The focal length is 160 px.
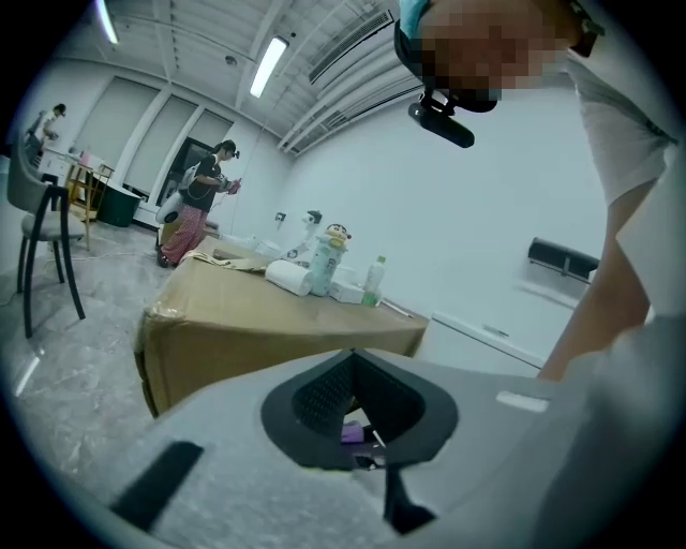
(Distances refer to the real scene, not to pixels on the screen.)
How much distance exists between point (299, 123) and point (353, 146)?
136.2 cm

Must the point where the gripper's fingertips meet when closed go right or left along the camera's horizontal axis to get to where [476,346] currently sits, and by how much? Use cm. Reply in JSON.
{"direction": "right", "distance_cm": 32.9}

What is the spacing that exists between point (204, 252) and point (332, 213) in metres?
1.27

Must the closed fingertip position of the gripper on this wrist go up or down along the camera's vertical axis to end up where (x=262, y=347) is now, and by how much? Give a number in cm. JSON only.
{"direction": "down", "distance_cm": 3.6}

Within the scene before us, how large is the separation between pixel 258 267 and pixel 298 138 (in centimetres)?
328.4

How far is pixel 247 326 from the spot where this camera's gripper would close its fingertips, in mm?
122

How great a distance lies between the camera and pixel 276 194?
3067mm

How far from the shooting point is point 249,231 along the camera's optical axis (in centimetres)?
289.5

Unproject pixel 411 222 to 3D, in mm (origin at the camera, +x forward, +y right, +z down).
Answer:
(875, 353, -267)

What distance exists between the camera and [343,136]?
1841mm

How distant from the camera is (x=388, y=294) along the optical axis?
33.88 inches

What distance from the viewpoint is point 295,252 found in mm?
456

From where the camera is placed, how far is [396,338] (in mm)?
377

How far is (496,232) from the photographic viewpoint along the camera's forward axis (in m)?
0.55

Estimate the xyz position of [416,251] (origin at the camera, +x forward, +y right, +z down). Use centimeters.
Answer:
(81.0, 35.2, -9.2)

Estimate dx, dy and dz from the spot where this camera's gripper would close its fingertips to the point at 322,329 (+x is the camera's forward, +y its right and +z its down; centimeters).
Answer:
(11.6, -4.8, 3.6)

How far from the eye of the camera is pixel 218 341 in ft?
0.41

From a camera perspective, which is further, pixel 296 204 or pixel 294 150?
pixel 294 150

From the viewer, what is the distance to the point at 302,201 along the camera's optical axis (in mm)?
2074

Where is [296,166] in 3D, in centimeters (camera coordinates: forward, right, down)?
(290.2, -109.0, -210.2)

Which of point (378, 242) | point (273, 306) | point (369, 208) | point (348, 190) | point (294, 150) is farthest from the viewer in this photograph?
point (294, 150)

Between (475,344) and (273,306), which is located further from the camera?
(475,344)

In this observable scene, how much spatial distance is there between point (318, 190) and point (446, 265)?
168.0cm

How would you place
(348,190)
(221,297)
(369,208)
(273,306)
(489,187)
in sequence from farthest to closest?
(348,190) > (369,208) > (489,187) > (273,306) > (221,297)

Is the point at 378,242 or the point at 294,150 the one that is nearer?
the point at 378,242

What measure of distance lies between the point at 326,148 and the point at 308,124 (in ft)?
2.14

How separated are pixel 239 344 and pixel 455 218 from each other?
35.95 inches
